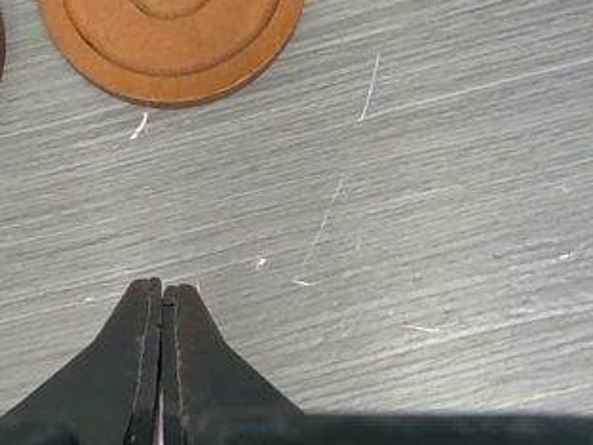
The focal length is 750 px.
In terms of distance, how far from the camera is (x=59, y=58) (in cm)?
29.4

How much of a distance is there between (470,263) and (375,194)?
4.4cm

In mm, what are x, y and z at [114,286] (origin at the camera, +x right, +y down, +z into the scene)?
(-71, 25, 287)

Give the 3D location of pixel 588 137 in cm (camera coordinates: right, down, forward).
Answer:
(11.0, -3.3, 30.6)

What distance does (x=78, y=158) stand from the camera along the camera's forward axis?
0.953 ft

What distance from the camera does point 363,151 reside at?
0.299 meters

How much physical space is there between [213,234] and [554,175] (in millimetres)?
132

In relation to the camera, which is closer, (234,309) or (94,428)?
(94,428)

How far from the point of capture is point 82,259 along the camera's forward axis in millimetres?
287

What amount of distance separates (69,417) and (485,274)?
239mm

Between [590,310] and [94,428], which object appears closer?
[94,428]

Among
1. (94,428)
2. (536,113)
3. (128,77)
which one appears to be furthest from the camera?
(536,113)

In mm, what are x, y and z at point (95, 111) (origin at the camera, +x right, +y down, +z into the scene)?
(-81, -45, 293)

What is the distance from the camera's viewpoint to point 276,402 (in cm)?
8.9

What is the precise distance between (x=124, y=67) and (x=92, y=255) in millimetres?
75

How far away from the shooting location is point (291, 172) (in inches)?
11.67

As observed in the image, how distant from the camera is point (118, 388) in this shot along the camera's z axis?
0.292 ft

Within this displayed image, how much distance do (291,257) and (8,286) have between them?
11.2 cm

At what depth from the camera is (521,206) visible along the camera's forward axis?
0.302m

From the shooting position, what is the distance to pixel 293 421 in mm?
35

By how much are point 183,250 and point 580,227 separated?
151mm

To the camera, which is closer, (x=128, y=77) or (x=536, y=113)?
(x=128, y=77)

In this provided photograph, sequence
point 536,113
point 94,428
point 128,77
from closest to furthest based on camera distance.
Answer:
point 94,428
point 128,77
point 536,113
